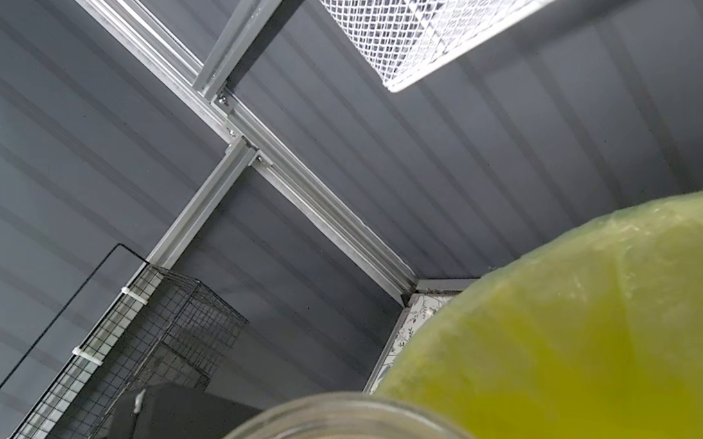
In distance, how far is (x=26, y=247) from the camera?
1.721ft

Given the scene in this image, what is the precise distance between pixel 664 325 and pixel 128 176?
61.3 centimetres

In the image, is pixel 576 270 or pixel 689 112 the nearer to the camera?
pixel 576 270

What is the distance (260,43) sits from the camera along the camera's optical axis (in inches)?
21.27

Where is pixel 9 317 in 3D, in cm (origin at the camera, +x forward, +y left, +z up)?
(50.4, 40.4, -11.0)

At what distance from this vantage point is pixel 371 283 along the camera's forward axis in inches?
30.62

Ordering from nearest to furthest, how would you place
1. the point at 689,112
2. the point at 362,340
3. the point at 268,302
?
the point at 689,112, the point at 268,302, the point at 362,340

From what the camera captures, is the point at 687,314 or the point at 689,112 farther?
the point at 689,112

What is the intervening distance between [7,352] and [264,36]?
457 mm

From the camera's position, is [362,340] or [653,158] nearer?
[653,158]

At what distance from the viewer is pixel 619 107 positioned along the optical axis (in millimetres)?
357

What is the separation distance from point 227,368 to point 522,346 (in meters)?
0.536

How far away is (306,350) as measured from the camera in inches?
27.37

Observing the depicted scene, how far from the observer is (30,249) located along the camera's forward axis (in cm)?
52.6

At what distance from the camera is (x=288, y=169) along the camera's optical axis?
69.5cm

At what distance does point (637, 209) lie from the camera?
0.165 meters

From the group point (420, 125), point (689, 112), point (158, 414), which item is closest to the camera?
point (158, 414)

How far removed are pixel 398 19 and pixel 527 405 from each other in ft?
0.644

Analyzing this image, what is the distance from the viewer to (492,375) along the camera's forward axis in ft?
0.624

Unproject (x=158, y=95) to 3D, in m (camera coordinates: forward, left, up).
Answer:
(0.633, 0.270, 0.157)

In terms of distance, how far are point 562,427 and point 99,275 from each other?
0.561 meters

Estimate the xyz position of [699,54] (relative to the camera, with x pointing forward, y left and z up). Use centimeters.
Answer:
(30.2, -23.4, 10.1)

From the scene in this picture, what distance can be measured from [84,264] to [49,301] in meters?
0.057
